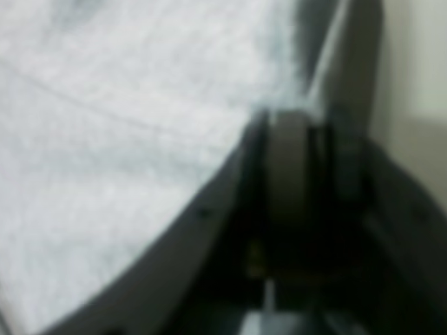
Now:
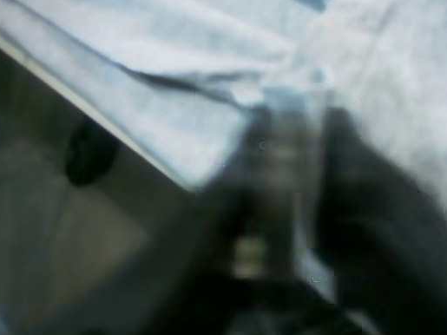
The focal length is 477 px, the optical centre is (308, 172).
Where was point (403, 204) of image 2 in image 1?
on the gripper
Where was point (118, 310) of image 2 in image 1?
on the gripper
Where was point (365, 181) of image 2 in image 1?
on the gripper
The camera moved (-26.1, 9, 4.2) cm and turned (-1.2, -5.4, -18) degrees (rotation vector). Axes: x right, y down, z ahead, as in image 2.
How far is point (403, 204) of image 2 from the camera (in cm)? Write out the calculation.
Match in image 1: it moves with the camera, so can't triangulate
Estimated depth ≈ 8.4 cm
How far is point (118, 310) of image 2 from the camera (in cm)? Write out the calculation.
Match in image 1: it moves with the camera, so can't triangulate
Estimated depth ≈ 6.2 cm
